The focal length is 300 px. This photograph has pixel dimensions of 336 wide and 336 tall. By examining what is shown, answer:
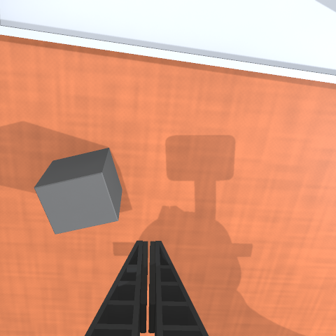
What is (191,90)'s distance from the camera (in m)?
0.19

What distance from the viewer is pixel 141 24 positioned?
0.556 feet

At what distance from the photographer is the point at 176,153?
0.679ft

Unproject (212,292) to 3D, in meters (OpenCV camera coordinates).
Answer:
(0.038, 0.108, 0.263)

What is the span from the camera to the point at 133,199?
0.22m

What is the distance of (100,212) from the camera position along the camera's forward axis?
17.5 centimetres

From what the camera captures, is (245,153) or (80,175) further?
(245,153)

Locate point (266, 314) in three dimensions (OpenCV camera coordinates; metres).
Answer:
(0.089, 0.134, 0.279)

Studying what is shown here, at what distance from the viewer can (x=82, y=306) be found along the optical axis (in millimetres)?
259

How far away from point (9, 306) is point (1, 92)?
0.612 ft

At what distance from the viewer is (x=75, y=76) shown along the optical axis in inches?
7.11

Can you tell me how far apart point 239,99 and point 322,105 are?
0.06m

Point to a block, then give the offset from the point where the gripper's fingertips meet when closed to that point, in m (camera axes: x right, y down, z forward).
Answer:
(80,191), offset (-0.042, -0.023, 0.043)

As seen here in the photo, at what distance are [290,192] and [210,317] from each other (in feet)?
0.45

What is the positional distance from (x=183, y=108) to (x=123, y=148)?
48 mm

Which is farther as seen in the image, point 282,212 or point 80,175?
point 282,212

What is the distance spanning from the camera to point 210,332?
0.932 feet
